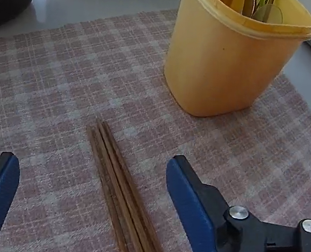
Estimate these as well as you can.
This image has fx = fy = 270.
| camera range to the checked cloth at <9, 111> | 24.9 cm |
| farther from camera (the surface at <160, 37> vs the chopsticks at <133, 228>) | The surface at <160, 37> |
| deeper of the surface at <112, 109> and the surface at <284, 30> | The surface at <112, 109> |
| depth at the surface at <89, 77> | 30.3 cm |
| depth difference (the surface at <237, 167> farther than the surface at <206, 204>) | 20.1 cm |
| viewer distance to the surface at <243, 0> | 30.4 cm |
